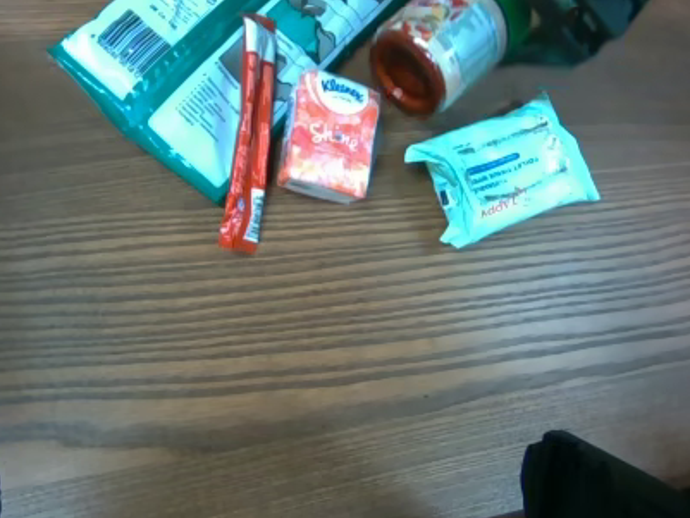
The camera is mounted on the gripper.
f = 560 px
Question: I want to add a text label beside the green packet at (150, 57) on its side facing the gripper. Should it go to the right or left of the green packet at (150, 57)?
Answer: Right.

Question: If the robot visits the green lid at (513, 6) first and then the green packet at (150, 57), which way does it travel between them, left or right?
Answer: Left.

